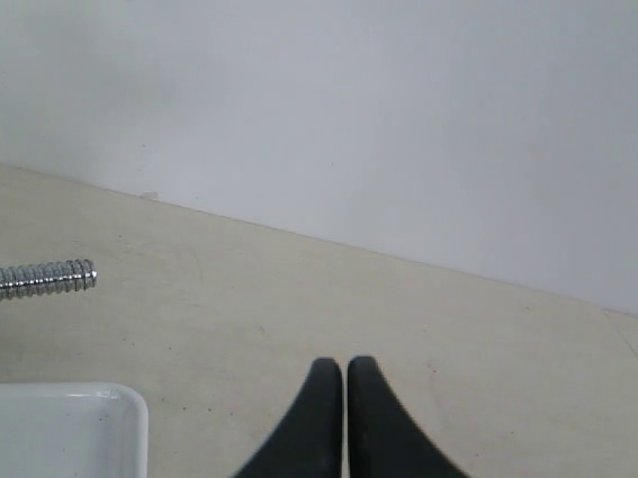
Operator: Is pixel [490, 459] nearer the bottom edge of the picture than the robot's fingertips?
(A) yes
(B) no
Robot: A
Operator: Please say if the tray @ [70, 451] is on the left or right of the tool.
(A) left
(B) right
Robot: A
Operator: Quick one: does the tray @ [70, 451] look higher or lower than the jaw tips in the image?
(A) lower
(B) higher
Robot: A
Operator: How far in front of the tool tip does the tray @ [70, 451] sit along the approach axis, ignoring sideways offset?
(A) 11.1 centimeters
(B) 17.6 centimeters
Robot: B
